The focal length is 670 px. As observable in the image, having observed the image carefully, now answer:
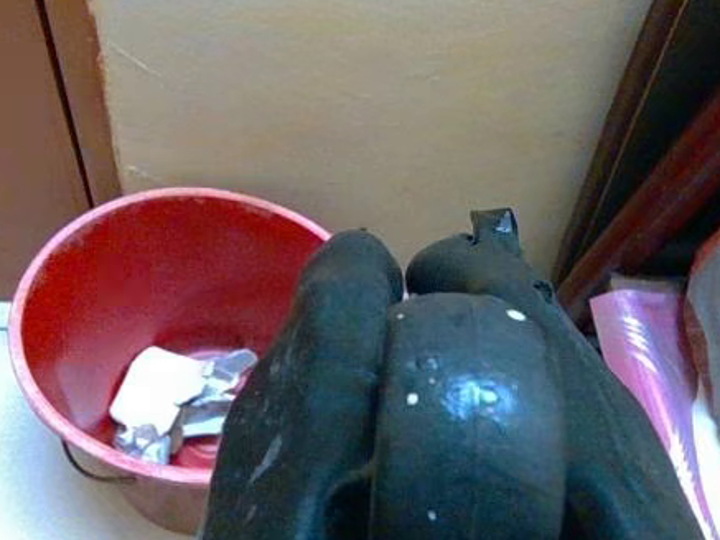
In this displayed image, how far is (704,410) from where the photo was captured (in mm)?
510

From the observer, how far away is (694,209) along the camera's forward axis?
51.0 centimetres

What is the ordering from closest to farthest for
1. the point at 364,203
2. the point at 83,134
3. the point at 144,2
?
1. the point at 144,2
2. the point at 83,134
3. the point at 364,203

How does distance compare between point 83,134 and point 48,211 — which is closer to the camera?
point 83,134

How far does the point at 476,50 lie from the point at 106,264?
0.400 meters

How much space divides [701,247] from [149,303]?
0.543m

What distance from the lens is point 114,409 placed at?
74.1cm

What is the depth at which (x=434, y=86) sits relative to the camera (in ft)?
1.848

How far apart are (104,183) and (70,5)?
205 millimetres

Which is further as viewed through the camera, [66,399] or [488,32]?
[66,399]

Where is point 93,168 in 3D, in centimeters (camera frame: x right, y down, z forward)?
(-25.9, -9.9, 64.5)

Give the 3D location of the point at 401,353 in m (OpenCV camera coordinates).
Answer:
(0.004, 0.008, 0.063)

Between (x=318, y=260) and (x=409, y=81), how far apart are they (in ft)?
1.646

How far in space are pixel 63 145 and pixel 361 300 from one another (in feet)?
2.069

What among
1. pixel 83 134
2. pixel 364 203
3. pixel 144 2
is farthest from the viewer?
pixel 364 203

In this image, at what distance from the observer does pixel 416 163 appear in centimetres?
64.2

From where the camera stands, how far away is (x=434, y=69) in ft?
1.799

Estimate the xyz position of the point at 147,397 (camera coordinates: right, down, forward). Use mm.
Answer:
(-235, 140, 753)

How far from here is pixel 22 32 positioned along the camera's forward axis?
518 millimetres

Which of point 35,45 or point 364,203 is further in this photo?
point 364,203

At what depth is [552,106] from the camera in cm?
58.8

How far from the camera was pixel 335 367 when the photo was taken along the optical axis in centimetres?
6.4

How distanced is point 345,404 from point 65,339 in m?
0.628
